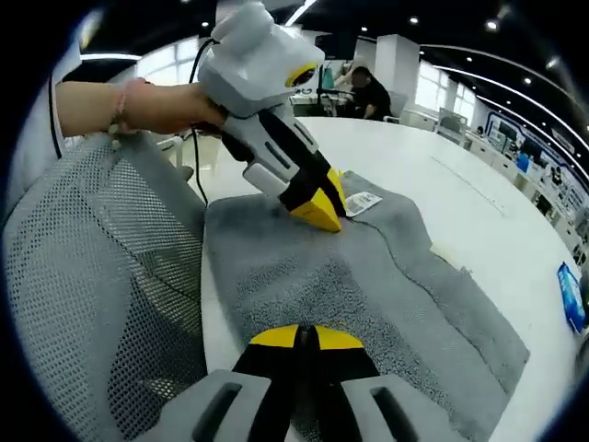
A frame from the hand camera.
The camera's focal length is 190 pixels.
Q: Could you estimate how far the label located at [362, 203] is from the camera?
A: Around 7.9 inches
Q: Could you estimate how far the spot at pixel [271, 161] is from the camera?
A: Around 5.1 inches
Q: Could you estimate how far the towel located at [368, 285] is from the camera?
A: Around 5.3 inches
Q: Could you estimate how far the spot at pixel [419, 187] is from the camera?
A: Around 11.5 inches
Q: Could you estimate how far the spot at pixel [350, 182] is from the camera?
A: Around 9.2 inches
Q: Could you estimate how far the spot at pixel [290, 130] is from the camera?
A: Around 6.0 inches
